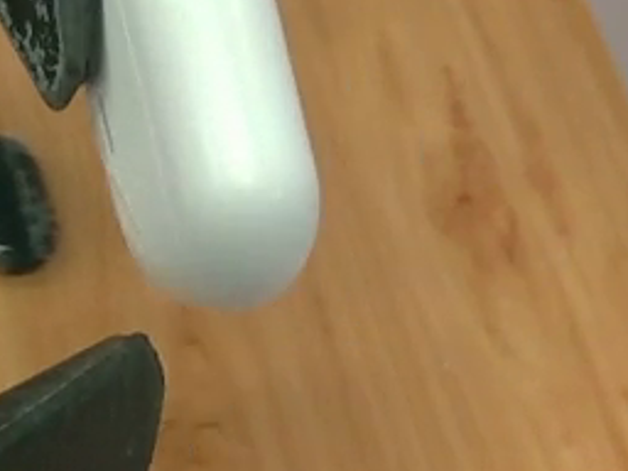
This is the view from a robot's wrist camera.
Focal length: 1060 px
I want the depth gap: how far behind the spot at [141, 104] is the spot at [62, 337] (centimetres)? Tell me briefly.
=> by 32.8 centimetres
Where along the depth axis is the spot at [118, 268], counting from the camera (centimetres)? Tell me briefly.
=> Close to 51.3 centimetres.
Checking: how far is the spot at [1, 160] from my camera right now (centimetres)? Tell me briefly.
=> I'd say 49.2 centimetres.
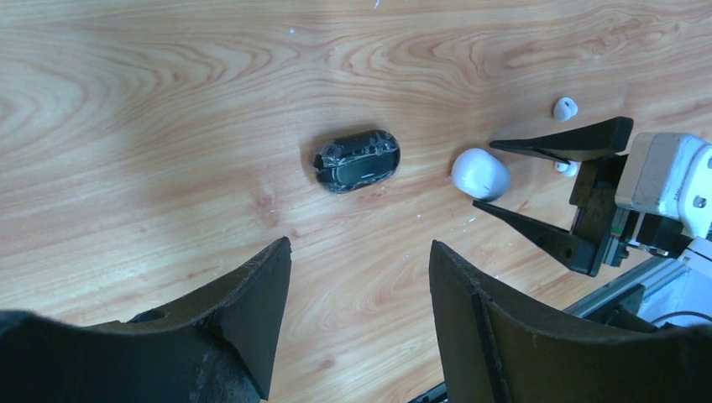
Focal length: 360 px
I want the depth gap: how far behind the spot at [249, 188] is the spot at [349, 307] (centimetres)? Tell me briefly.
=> by 8.1 centimetres
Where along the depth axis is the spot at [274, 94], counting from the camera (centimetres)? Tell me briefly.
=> Close to 23.4 centimetres.
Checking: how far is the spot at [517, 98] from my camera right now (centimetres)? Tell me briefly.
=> I'd say 34.1 centimetres.
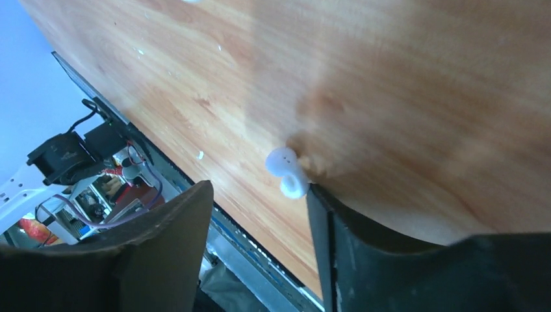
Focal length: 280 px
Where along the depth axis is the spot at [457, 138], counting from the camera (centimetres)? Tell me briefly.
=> Close to 7.4 centimetres.
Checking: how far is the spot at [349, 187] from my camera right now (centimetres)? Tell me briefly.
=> I'd say 12.6 centimetres.
